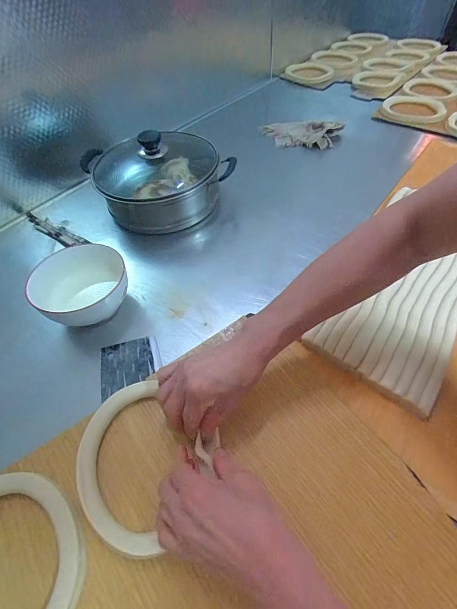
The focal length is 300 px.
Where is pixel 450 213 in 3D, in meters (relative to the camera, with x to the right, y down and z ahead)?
(0.199, -0.082, 0.266)

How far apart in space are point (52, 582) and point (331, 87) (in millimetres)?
1430

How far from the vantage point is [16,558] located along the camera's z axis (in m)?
0.285

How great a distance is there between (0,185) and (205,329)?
0.585 m

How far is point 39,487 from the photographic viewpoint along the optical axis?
312 mm

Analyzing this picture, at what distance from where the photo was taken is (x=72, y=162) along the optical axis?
712 millimetres

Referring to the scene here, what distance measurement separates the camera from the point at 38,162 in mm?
678

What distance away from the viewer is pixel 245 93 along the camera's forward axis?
1.085 meters

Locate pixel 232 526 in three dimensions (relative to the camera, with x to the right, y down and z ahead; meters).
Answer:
(0.003, 0.171, 0.229)

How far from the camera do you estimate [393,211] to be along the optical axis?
0.993 ft

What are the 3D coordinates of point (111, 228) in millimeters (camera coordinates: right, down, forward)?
(-246, -160, 626)

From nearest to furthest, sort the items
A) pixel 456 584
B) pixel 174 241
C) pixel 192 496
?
pixel 192 496
pixel 456 584
pixel 174 241

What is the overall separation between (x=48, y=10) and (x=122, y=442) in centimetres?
77.9

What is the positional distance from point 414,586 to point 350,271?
0.980ft

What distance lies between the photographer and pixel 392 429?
1.164 ft

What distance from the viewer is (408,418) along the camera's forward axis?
363mm

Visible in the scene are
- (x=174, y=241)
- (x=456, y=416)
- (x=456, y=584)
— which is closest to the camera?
(x=456, y=584)

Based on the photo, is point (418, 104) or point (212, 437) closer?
point (212, 437)

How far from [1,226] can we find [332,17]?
7.864 ft

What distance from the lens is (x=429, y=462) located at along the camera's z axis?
33.5 centimetres

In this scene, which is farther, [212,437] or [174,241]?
[174,241]

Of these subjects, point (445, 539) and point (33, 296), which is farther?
point (33, 296)

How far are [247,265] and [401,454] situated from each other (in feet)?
1.190
